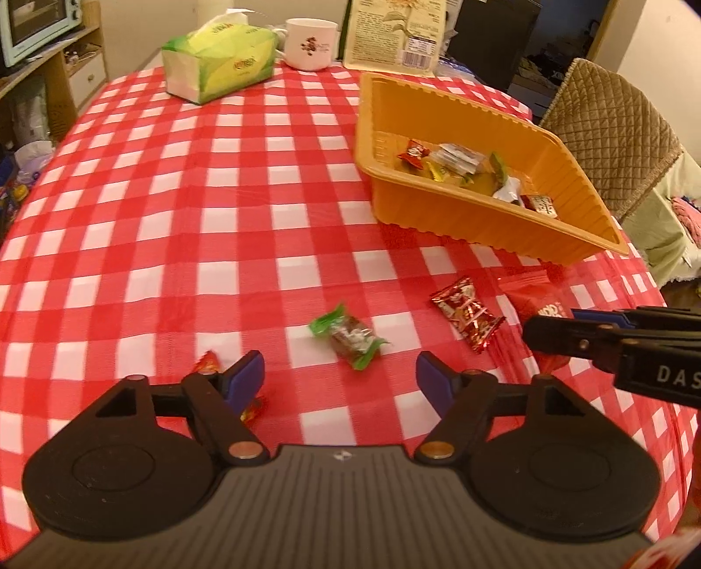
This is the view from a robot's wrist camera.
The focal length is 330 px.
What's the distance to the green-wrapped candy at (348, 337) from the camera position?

Around 18.8 cm.

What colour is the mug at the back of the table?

The mug is white.

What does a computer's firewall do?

A firewall monitors network traffic and blocks connections that aren't allowed.

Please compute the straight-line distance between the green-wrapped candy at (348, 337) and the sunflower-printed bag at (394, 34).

Around 55.3 cm.

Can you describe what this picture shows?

A black gripper reaches over a table with a red and white checked cloth, where wrapped sweets lie near an orange plastic basket holding more of them.

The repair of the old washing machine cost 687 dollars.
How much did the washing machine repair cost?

The repair cost 687 dollars.

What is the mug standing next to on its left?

A box of tissues

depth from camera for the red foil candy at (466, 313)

Around 21.2 cm.

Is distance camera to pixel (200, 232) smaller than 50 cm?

Yes.

